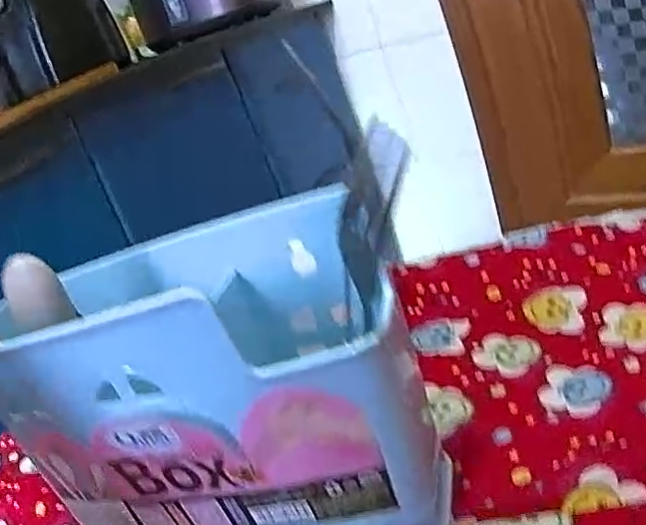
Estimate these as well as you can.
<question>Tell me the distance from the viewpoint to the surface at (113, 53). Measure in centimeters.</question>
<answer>It's about 107.2 cm away.</answer>
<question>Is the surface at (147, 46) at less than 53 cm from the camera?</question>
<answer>No.</answer>
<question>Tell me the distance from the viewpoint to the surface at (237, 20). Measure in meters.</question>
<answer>I'd say 1.209 m.</answer>
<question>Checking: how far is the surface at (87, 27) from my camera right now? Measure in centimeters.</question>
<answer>Somewhere near 102.8 cm.</answer>
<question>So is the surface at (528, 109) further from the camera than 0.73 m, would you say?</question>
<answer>Yes.</answer>
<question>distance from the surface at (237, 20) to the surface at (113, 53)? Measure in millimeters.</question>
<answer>Looks like 274 mm.</answer>
